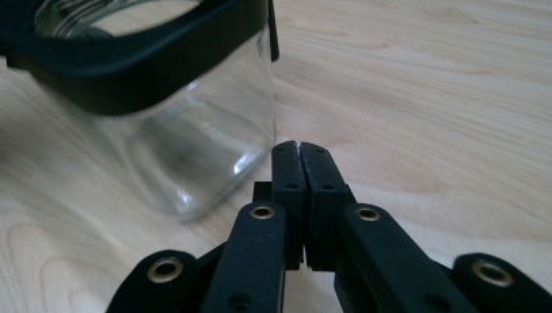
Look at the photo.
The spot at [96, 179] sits 0.15 meters from the camera.
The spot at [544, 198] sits 0.13 meters from the camera.
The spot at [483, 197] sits 0.14 meters from the camera.
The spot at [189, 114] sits 0.18 meters from the camera.
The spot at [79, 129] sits 0.18 meters from the camera.
